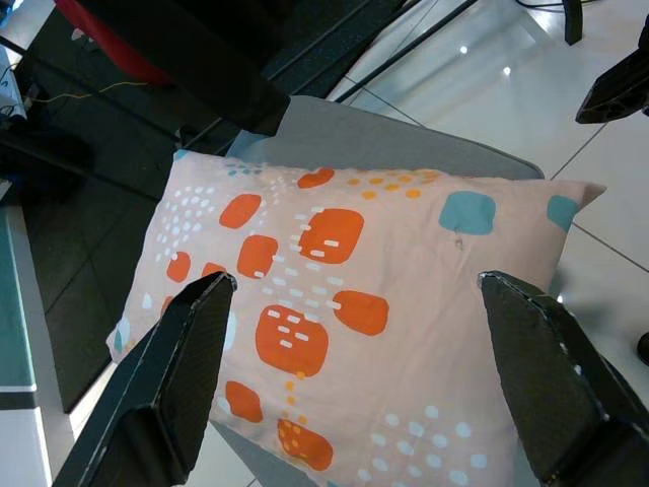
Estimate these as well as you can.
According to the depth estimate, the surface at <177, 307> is 0.09 m from the camera.
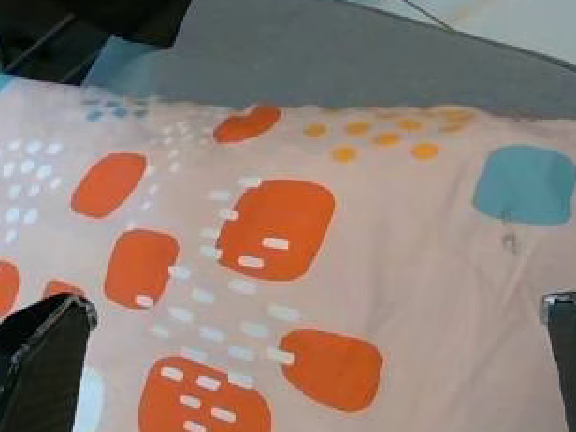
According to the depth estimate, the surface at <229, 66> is 0.70 m from the camera.
